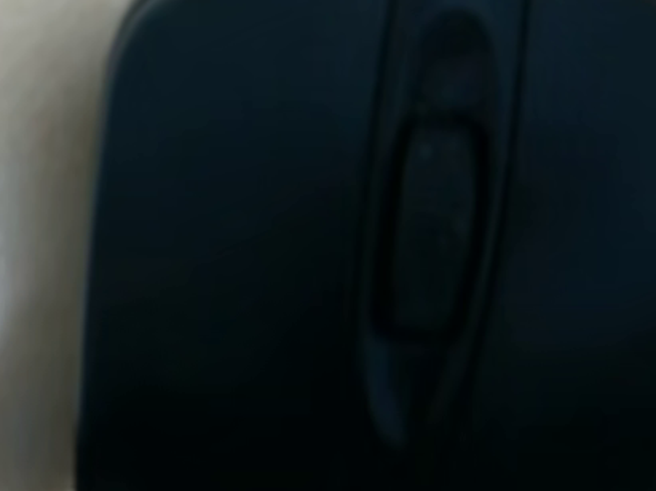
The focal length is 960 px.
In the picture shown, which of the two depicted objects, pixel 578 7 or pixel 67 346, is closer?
pixel 578 7

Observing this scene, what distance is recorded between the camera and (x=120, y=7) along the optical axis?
0.317 ft

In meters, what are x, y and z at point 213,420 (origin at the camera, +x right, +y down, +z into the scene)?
(-0.011, 0.017, 0.091)

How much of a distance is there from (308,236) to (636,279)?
0.031 meters

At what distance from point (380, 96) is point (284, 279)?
1.9cm

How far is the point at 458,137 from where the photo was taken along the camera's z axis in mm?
85

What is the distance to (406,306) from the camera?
8.9cm

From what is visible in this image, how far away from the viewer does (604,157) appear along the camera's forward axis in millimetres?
87

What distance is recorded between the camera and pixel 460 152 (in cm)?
8.5

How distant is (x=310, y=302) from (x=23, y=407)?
0.053 meters

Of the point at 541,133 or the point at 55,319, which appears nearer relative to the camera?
the point at 541,133

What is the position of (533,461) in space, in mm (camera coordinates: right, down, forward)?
(20, 21, 94)

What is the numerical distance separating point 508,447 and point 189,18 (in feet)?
0.165

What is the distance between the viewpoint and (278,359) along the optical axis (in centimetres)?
9.0

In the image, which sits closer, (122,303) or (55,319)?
(122,303)

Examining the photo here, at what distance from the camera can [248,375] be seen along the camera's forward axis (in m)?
0.090

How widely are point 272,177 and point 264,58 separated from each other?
0.034 ft

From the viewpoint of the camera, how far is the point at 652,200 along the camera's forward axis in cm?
8.8

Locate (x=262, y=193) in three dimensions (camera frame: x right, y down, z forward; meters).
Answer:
(-0.006, -0.005, 0.086)

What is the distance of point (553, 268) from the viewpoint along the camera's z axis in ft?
0.292
